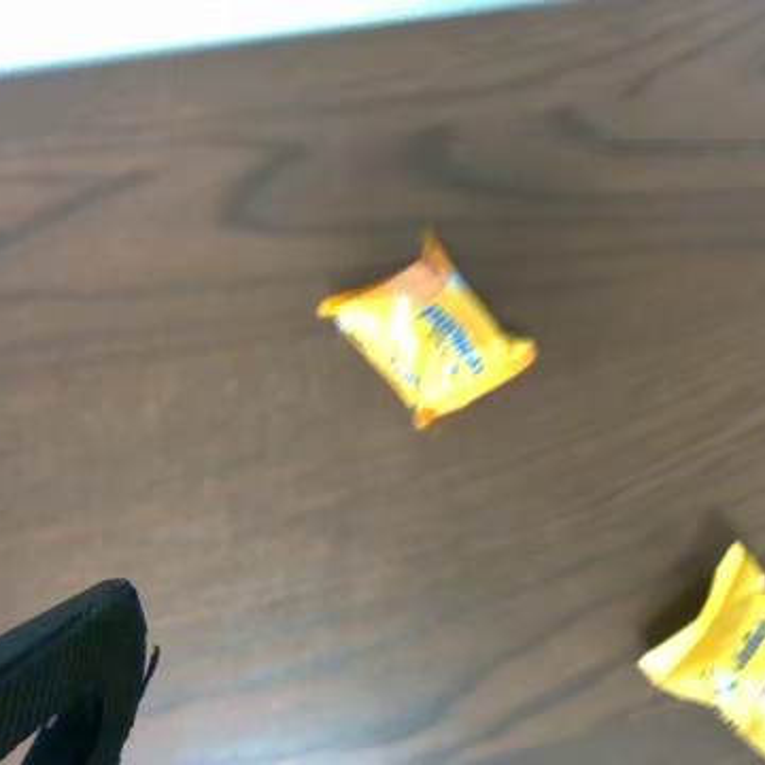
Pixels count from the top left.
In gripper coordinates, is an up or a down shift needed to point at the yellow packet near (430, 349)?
down
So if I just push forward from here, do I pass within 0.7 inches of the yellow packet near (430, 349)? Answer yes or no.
no
